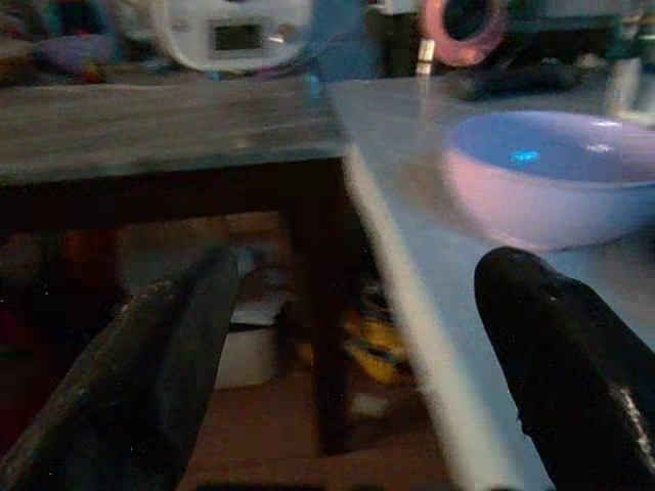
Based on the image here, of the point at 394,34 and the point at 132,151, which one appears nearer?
the point at 132,151

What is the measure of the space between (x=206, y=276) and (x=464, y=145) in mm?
245

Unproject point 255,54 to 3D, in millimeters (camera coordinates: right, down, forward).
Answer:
(-133, -335, 719)

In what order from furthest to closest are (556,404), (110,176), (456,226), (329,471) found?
(329,471)
(110,176)
(456,226)
(556,404)

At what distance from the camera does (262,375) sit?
95.8 centimetres

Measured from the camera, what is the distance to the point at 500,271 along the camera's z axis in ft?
0.30

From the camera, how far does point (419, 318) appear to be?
245mm

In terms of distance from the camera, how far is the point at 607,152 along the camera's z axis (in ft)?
0.95

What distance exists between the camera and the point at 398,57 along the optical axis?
2.913ft

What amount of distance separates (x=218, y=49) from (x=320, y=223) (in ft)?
1.38

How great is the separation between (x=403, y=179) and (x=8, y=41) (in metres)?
0.84

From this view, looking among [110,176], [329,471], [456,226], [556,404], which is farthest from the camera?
[329,471]

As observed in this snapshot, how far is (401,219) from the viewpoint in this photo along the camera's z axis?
0.30 m

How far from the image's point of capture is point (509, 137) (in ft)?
1.01

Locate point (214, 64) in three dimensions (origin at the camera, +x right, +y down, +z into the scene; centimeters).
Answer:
(-20.4, -31.7, 71.9)

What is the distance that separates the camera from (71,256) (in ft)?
3.17

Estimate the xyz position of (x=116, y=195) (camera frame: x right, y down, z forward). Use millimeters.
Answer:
(-234, -56, 448)

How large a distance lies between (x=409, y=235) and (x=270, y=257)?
69.6cm

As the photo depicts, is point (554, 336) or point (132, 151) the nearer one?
point (554, 336)

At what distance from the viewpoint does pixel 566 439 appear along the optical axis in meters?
0.07

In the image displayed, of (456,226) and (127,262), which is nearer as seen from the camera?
(456,226)

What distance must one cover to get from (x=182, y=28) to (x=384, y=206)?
607 millimetres

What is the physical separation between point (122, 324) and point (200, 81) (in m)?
0.75
